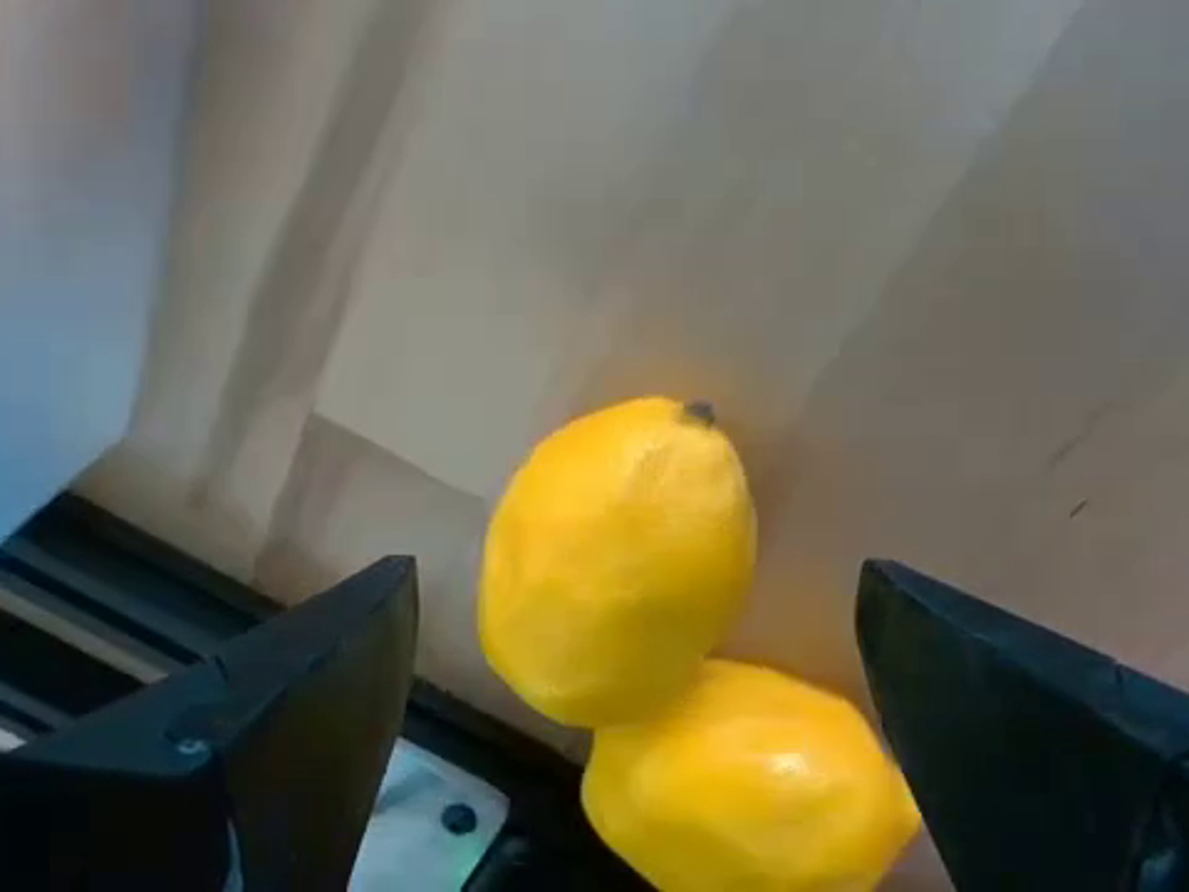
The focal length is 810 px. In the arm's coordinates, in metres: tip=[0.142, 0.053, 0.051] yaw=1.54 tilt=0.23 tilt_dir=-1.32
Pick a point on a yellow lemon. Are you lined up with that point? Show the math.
Yellow lemon: at (622, 529)
Where the gripper would land: (674, 484)
Gap right in the image ≈ -0.008 m
Gap up in the image ≈ -0.007 m
Image right, in the arm's axes = (cos(yaw), sin(yaw)) = (cos(1.54), sin(1.54)) = (0.031, 1.000)
Image up, in the arm's axes = (-sin(yaw), cos(yaw)) = (-1.000, 0.031)
Move = gap right * image right + gap up * image up = -0.008 * (0.031, 1.000) + (-0.007) * (-1.000, 0.031) = (0.007, -0.008) m
New position = tip + move = (0.142, 0.053) + (0.007, -0.008) = (0.149, 0.045) m
Distance to move = sqrt(0.007^2 + (-0.008)^2) = 0.011 m
Lined up (within 0.02 m)? 0.011 < 0.02, so yes
